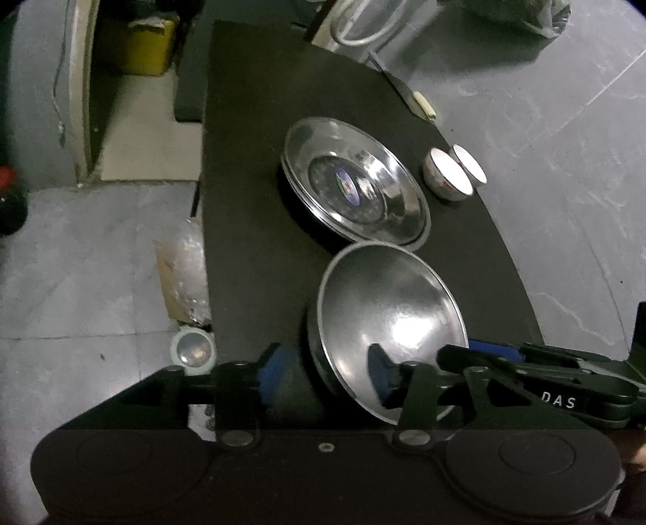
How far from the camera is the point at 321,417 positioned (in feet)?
0.59

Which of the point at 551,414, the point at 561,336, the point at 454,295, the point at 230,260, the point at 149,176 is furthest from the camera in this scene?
the point at 149,176

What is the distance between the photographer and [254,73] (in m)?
0.33

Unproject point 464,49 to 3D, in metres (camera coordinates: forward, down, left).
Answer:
(0.477, -0.507, -0.311)

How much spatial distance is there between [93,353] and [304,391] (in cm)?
83.2

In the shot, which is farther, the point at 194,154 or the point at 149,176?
the point at 194,154

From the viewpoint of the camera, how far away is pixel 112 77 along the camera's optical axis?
3.570ft

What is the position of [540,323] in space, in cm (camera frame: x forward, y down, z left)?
(41.6, 8.1, -36.8)

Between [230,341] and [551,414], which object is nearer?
[551,414]

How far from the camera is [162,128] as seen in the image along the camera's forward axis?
3.710ft

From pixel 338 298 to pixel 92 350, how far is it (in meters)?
0.87

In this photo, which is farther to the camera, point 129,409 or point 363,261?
point 363,261

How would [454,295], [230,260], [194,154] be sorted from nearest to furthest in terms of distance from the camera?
[230,260] → [454,295] → [194,154]

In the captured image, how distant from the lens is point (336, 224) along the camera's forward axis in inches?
8.82

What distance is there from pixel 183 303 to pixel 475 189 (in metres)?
0.63

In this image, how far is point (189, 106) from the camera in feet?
3.78

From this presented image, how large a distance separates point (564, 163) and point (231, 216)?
512mm

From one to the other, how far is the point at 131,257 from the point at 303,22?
1114 millimetres

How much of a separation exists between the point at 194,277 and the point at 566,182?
2.358 feet

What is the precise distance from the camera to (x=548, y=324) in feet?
1.32

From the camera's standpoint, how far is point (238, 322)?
183 mm

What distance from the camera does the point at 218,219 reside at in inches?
8.26

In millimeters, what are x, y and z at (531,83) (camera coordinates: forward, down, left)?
(372, -357, -384)
